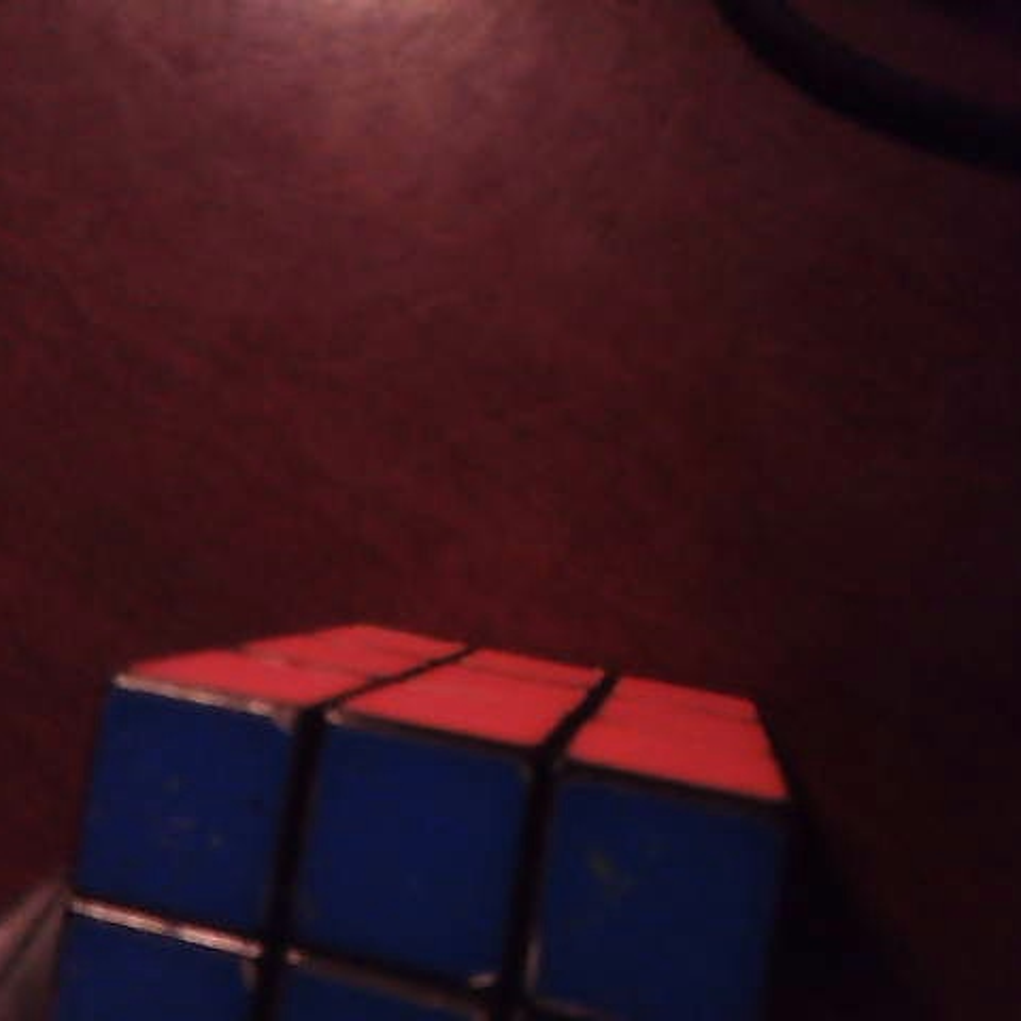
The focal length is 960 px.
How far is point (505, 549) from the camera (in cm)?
13.5
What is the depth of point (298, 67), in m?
0.143
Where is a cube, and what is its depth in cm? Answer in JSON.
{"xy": [664, 841], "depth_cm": 7.2}
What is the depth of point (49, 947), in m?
0.085
